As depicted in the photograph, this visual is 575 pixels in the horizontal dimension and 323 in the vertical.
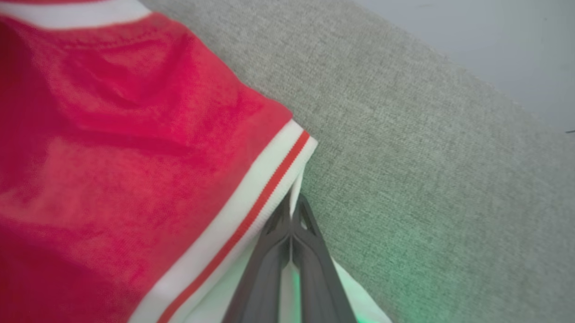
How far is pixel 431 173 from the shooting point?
104mm

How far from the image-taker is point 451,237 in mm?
100

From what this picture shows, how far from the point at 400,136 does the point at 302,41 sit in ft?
0.222

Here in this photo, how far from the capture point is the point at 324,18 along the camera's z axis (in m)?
0.118

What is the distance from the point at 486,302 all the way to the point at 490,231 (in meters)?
0.032

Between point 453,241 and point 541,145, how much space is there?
7.9cm

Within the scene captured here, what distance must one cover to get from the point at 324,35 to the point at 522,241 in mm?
139

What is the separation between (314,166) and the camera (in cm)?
10.1

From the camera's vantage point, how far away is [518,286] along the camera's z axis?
102 mm

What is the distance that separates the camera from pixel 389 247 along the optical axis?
97 millimetres

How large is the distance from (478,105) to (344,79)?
7.4 centimetres

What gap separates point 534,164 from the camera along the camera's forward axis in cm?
11.3

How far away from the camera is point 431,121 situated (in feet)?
0.367

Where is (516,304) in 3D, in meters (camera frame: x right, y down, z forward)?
(0.108, 0.067, 0.102)

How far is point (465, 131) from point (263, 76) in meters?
0.104

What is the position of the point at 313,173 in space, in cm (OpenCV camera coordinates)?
(1.1, 0.5, 10.1)

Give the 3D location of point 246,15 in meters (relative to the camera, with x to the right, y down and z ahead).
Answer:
(-0.021, -0.074, 0.114)

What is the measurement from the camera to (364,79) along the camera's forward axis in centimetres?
11.3
